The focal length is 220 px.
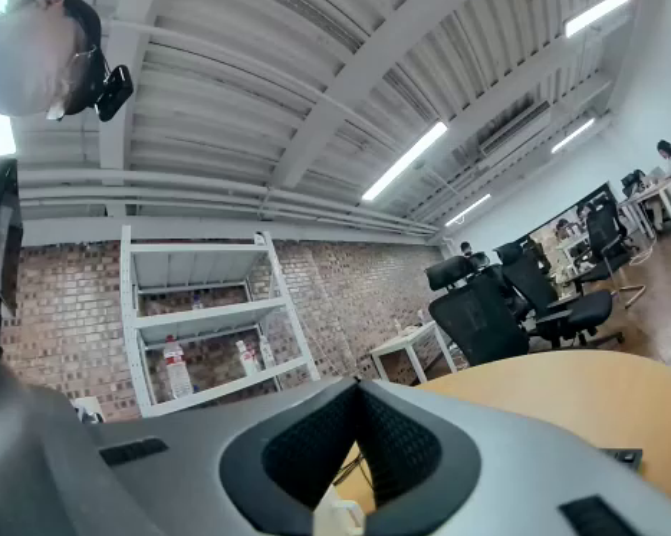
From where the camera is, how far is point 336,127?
1.747 m

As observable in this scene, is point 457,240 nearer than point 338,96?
No

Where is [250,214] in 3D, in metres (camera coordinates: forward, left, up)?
(2.356, 0.951, 0.589)

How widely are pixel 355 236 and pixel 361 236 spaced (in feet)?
0.433

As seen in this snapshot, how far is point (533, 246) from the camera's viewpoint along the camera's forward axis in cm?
313.7

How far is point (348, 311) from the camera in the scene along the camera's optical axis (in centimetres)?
257.1

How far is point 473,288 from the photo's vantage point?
1.184m

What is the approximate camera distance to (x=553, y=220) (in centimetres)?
289.3

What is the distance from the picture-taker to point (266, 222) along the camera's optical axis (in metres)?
2.491

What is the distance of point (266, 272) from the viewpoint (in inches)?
86.81

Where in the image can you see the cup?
(335, 523)

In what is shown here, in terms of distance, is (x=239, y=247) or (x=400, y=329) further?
(x=400, y=329)

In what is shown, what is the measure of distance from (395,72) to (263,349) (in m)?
2.605

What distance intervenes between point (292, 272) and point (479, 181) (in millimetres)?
3828

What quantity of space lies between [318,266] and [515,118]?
3.758m

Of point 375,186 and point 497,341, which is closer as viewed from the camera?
point 497,341

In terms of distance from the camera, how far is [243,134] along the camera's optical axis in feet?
5.801

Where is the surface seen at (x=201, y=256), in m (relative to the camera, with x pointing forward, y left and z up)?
(1.340, 0.878, 0.077)
